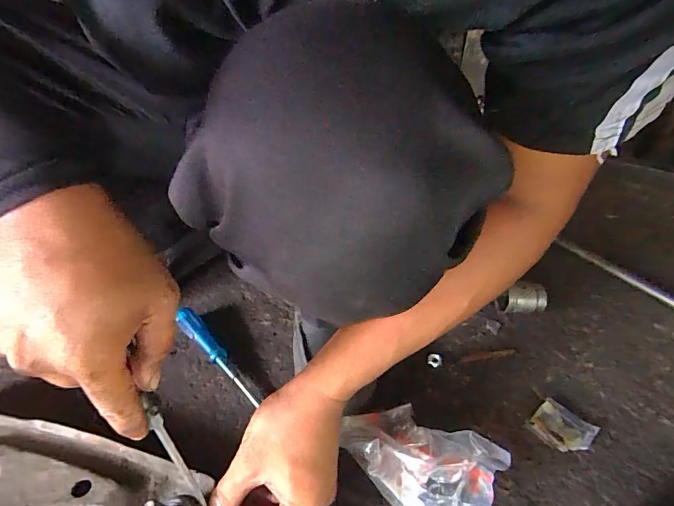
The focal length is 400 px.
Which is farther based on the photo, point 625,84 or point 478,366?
point 478,366

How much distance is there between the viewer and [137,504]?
0.361 meters

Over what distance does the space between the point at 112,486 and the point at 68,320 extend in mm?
241

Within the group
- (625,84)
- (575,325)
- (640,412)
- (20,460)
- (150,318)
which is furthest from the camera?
(575,325)

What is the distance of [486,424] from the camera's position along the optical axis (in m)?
0.459

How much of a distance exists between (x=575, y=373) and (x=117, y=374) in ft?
1.757

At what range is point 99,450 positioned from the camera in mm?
398

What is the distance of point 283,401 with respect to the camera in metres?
0.332

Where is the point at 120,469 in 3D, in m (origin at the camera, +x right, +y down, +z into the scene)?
(-0.211, 0.210, 0.390)

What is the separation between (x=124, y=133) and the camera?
15.69 inches

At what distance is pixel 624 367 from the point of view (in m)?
0.538

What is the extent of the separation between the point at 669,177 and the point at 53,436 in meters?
1.397

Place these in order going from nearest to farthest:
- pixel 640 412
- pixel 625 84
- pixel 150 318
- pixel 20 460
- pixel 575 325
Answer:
pixel 625 84 → pixel 150 318 → pixel 20 460 → pixel 640 412 → pixel 575 325

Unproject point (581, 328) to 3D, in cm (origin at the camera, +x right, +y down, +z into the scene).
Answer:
(36.2, 11.2, 59.3)

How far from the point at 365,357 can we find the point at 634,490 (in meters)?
0.320

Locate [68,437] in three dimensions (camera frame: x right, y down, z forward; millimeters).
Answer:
(-271, 186, 405)

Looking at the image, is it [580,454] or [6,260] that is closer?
[6,260]

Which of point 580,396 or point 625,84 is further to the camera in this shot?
point 580,396

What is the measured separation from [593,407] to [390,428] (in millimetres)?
251

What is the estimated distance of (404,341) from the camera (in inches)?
13.24

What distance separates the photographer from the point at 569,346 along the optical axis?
1.862 ft

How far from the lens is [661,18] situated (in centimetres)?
17.1

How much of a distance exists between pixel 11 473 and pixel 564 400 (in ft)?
1.938
